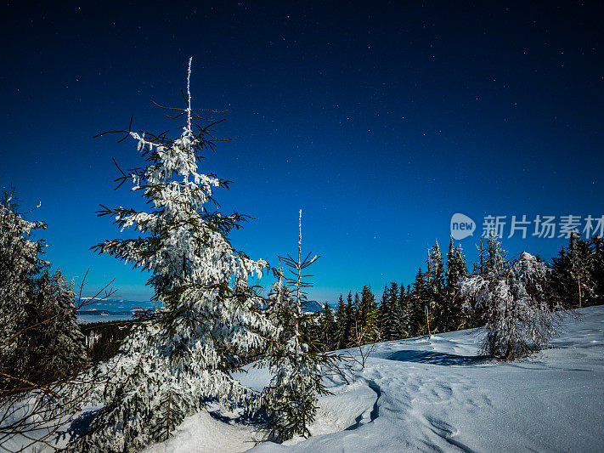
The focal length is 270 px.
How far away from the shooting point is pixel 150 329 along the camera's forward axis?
4837mm

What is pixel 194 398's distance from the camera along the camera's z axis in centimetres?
511

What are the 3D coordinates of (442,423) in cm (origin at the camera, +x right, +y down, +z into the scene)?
(256, 362, 496)

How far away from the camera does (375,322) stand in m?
37.8

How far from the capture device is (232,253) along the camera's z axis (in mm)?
5602

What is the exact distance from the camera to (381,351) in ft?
57.6

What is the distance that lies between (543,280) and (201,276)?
11.7 metres

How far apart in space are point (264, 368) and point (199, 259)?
1077 centimetres

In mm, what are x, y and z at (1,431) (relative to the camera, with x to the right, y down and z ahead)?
(-2914, 1984, 2565)

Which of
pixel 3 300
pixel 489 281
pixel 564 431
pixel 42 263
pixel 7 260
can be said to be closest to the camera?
pixel 564 431

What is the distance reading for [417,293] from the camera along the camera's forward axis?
1406 inches

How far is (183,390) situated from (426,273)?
35849mm

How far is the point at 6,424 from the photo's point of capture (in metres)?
5.64

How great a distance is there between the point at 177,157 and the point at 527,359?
1262 centimetres

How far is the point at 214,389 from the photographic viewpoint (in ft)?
17.1

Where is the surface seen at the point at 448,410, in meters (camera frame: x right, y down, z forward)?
(2.96, 3.71, 5.48)

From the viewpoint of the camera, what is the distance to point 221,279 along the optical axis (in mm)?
5508

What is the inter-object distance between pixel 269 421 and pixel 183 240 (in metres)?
4.94

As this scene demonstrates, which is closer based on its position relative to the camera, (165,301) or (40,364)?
(40,364)

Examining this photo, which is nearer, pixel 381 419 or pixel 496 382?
pixel 381 419

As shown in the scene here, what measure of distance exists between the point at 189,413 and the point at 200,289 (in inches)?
105

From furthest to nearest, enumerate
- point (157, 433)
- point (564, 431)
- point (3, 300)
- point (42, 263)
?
point (42, 263)
point (3, 300)
point (157, 433)
point (564, 431)
